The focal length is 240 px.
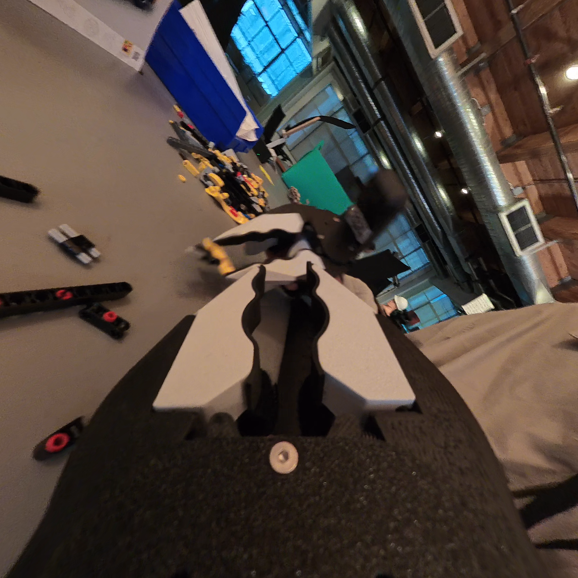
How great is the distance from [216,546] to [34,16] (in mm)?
430

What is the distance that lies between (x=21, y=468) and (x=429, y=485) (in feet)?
0.418

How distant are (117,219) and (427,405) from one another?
22.0 centimetres

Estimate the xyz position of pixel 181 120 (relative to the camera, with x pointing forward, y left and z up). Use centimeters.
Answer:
(44.2, 19.5, 30.8)

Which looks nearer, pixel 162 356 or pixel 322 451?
pixel 322 451

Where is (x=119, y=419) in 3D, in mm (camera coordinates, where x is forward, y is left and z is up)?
(60, 42, -32)

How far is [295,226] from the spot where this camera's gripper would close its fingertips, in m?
0.121

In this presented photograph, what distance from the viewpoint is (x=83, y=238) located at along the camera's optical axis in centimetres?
14.2

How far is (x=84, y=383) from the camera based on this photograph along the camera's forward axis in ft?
0.366

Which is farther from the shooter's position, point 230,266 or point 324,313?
point 230,266

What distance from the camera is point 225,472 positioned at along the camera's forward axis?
47mm

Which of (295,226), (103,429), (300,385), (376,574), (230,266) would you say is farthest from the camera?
(295,226)

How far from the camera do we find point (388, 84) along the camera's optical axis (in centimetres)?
426.0

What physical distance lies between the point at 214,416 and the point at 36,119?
0.800 ft

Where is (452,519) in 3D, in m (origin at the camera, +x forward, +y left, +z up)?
(0.042, -0.028, -0.040)

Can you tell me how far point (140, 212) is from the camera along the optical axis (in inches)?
8.22

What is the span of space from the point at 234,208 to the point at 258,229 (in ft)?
0.613

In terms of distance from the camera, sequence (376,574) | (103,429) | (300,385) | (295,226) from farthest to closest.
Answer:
(295,226) > (300,385) > (103,429) > (376,574)

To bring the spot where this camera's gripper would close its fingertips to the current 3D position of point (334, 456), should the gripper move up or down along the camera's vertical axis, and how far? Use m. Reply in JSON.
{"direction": "down", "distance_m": 0.049}

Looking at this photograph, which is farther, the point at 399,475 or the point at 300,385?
the point at 300,385

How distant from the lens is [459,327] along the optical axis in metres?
0.403

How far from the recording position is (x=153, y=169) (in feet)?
0.876

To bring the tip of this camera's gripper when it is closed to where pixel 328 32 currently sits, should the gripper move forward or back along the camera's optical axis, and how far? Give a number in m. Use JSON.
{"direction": "forward", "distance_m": 4.599}

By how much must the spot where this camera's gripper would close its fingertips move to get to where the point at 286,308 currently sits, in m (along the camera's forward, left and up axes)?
(0.218, 0.003, -0.045)

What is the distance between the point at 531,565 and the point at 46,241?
0.681 ft

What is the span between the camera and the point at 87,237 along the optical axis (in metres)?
0.153

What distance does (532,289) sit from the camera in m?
3.556
